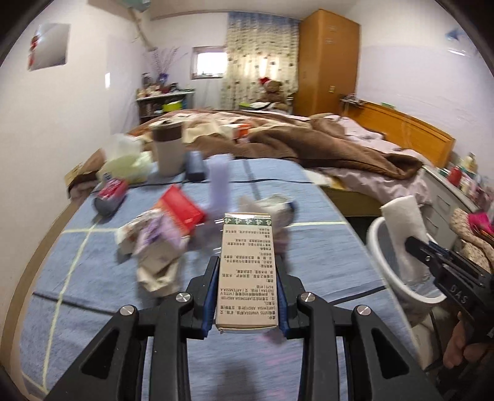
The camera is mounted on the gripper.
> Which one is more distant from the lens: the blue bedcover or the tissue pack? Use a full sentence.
Of the blue bedcover and the tissue pack, the one sitting further away is the tissue pack.
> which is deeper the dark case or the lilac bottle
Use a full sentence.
Comparing how far the dark case and the lilac bottle are from the camera, the farther is the dark case.
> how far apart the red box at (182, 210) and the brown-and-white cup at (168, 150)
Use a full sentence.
A string stretched from the red box to the brown-and-white cup would measure 203 mm.
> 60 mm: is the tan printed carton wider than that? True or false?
false
